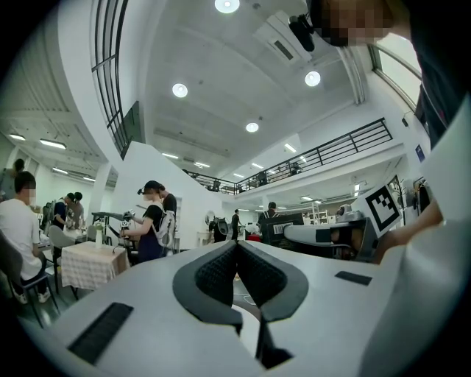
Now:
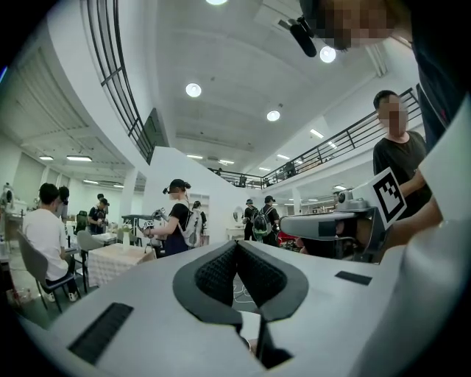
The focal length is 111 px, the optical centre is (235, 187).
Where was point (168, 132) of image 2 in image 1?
[147, 128]
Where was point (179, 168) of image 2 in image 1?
[154, 167]
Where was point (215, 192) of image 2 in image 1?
[189, 195]
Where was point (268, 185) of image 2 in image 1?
[240, 191]
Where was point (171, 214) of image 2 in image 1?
[146, 215]
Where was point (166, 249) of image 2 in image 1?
[140, 249]
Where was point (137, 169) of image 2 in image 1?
[111, 164]
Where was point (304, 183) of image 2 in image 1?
[274, 192]
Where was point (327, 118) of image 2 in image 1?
[300, 136]
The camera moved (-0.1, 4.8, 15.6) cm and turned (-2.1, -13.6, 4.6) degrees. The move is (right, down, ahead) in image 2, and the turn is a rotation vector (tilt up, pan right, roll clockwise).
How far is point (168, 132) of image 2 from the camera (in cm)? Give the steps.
Same point in image 1: (147, 128)
Lens distortion: too large to triangulate
Depth ≈ 504.7 cm
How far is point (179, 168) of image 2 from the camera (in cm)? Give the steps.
Same point in image 1: (154, 167)
Lens distortion: too large to triangulate
Depth ≈ 396.1 cm
